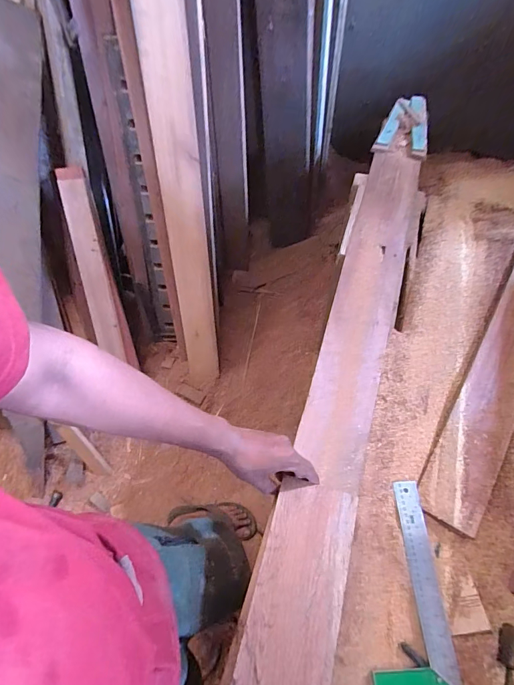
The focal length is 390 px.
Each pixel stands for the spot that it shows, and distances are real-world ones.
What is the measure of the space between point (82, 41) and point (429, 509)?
1412 mm

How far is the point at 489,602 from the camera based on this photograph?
0.600 m

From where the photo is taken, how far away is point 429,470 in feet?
2.291

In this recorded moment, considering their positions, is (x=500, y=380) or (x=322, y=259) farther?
(x=322, y=259)

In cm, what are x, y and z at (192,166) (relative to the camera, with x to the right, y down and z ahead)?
(-17.8, -48.0, 111.6)

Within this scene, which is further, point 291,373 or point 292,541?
point 291,373

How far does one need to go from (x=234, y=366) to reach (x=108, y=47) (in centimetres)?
105.7

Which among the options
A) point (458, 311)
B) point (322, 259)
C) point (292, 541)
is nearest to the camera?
point (292, 541)

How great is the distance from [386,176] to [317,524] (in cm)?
102.3

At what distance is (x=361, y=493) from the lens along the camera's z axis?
652 mm

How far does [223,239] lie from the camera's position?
1859mm

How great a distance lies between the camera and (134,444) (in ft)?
4.599

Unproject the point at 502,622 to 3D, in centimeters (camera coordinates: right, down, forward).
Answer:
(39.0, 44.7, 58.5)

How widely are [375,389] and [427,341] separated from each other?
205 mm

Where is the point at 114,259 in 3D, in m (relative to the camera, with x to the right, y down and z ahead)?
(-0.609, -0.346, 1.695)

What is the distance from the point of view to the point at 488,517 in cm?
66.2

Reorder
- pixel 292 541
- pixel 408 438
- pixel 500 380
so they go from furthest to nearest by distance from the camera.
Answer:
pixel 500 380
pixel 408 438
pixel 292 541

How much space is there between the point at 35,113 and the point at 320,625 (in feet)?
5.095

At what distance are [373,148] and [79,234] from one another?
3.131 feet

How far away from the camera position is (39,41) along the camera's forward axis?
1.196m

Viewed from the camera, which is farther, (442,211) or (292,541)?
(442,211)

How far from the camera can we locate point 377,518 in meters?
0.646

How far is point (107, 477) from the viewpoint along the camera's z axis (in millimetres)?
1360
